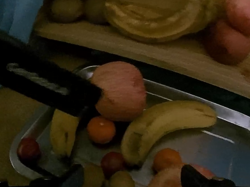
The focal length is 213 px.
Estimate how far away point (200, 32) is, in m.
0.297
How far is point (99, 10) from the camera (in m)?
0.304
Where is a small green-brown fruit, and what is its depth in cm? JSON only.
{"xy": [121, 185], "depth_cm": 19.6}
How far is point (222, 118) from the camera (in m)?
0.281
